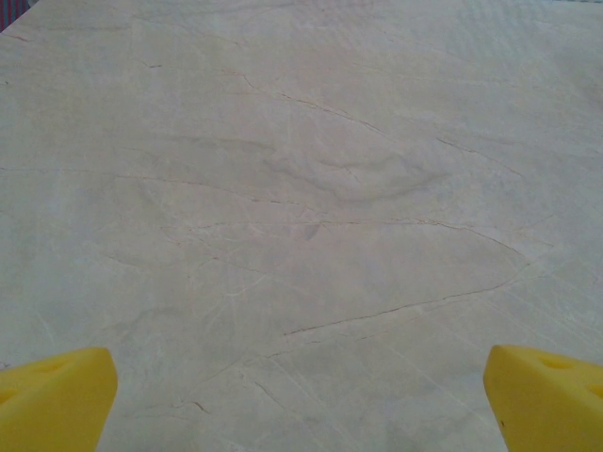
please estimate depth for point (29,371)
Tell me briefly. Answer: 0.077 m.
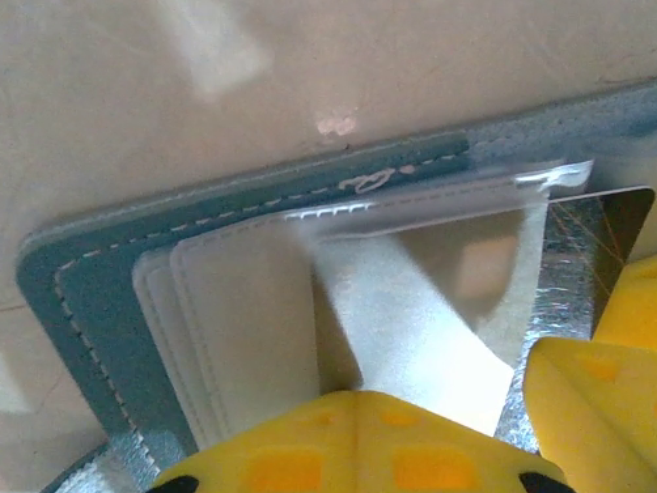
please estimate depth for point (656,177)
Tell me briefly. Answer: 0.083 m.
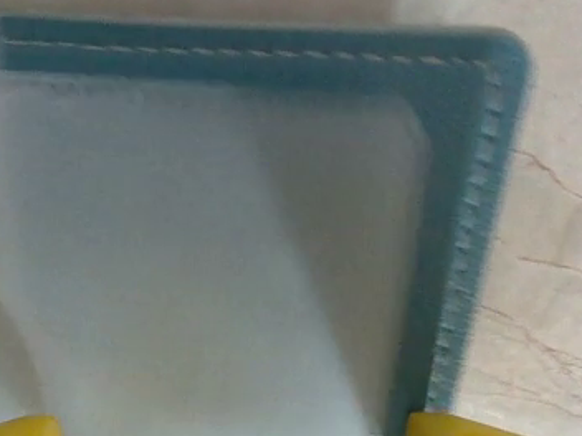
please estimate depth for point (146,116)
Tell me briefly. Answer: 0.081 m.
